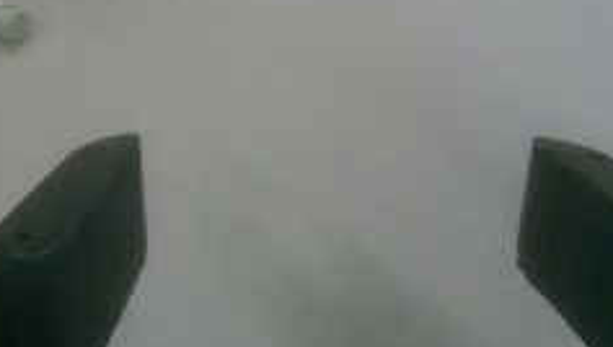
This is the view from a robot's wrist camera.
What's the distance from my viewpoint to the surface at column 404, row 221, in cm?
15 cm
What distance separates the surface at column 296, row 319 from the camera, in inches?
5 in
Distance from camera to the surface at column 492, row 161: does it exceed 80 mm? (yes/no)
yes
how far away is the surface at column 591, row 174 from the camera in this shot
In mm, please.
86 mm
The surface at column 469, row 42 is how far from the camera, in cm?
18 cm
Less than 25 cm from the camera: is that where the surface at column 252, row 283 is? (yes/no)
yes
